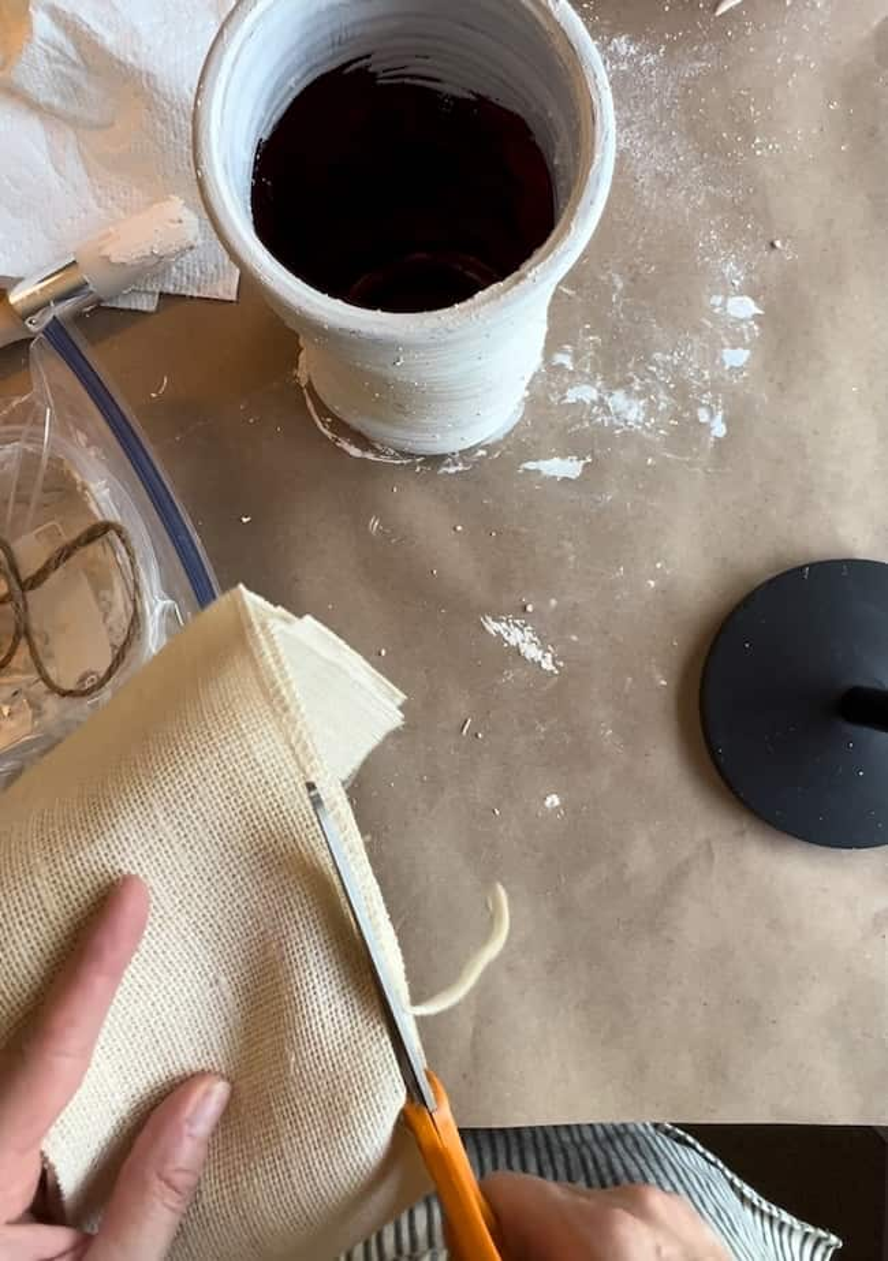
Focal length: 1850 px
Seen from the camera, point (741, 21) lies at a depth of 66.3cm.
Seen from the camera, the frayed thread on paper lies at a depth of 54.6cm.
Looking through the camera, the scissors blade is about 50.7cm away.
